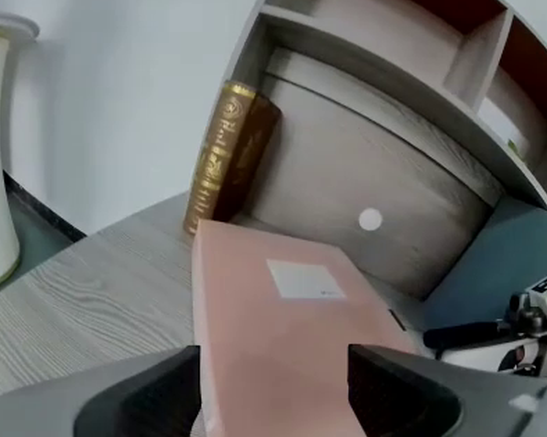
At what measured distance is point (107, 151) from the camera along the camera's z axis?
0.482 m

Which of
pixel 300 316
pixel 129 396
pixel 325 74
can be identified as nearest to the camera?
pixel 129 396

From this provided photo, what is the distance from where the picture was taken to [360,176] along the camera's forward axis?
1.289 feet

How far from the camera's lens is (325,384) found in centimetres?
11.7

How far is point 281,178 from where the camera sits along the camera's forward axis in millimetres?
423

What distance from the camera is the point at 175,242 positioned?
0.280m

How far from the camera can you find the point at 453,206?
367 mm

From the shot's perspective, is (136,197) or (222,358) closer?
(222,358)

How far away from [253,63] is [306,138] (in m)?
0.160

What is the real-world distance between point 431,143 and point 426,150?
1.5 cm

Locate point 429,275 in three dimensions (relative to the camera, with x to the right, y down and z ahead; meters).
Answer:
(0.379, 0.127, 0.425)

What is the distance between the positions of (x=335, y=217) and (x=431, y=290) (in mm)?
323

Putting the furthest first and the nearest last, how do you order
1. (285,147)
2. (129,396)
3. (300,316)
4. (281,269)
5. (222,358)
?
(285,147) → (281,269) → (300,316) → (222,358) → (129,396)

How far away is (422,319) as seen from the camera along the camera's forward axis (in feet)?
1.222

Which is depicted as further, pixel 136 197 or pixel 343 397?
pixel 136 197

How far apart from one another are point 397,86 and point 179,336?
42.4 cm

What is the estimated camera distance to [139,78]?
40.5cm

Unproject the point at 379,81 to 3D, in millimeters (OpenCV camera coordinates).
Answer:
(162, -218, 283)

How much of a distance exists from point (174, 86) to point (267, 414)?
0.548 m

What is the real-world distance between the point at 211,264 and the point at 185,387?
13.3cm

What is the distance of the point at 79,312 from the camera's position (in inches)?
5.42

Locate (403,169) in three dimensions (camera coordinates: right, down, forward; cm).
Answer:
(24.9, -10.0, 37.0)
